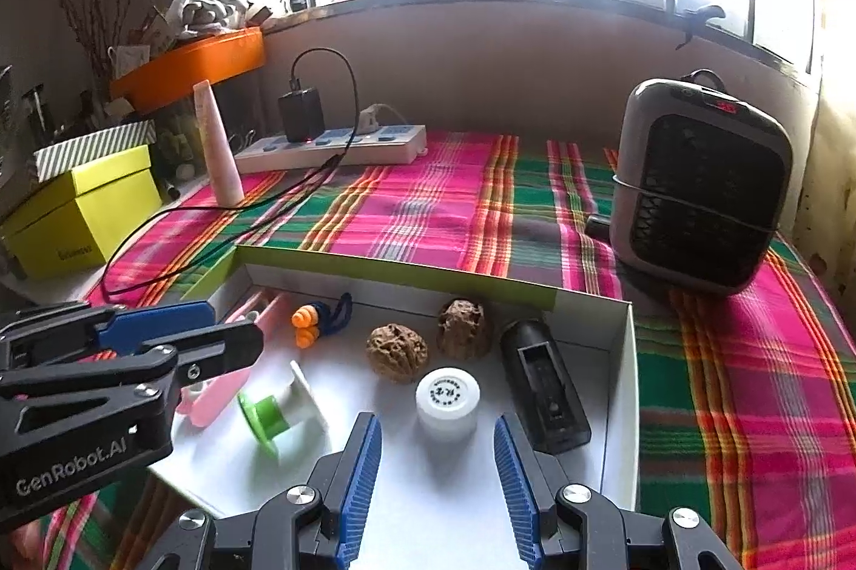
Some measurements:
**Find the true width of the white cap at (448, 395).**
2.5 centimeters

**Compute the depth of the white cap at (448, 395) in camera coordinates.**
15.2 centimeters

